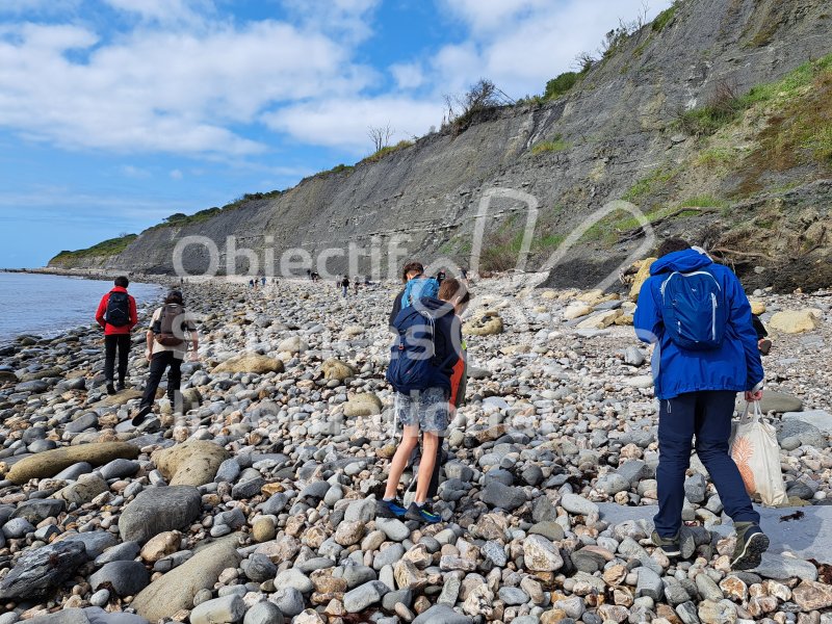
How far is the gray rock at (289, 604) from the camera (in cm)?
289.5
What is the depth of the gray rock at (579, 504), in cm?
375.8
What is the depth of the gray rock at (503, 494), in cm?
399.0
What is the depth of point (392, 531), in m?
3.551
